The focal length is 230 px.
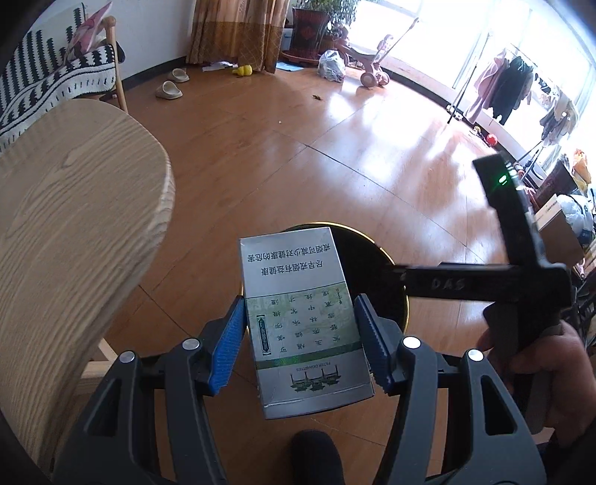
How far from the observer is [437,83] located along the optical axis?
78.59 inches

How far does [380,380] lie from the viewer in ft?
0.221

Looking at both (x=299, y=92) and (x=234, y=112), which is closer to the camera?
(x=234, y=112)

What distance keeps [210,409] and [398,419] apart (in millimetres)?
512

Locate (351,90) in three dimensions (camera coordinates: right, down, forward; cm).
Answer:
(42.1, -122.2, 152.2)

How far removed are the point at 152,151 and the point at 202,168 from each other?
2.247 ft

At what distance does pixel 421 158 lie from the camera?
43.86 inches

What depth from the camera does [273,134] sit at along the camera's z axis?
926 mm

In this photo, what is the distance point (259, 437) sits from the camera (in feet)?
1.187

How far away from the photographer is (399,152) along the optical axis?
1.077 metres

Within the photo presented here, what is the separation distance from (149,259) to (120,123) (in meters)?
0.157

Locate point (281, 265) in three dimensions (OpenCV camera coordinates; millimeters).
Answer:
(-10, 13, 122)

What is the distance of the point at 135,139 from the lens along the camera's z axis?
136 mm

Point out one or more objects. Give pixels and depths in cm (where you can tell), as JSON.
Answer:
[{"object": "striped blanket", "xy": [48, 75]}, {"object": "toy trike", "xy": [373, 63], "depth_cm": 157.2}, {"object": "silver-grey cigarette box", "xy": [298, 299], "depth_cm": 11.3}]

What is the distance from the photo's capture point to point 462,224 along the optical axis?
0.889 meters

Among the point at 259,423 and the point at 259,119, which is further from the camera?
the point at 259,119

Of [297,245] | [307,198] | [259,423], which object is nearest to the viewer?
[297,245]

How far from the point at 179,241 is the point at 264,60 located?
1565 mm
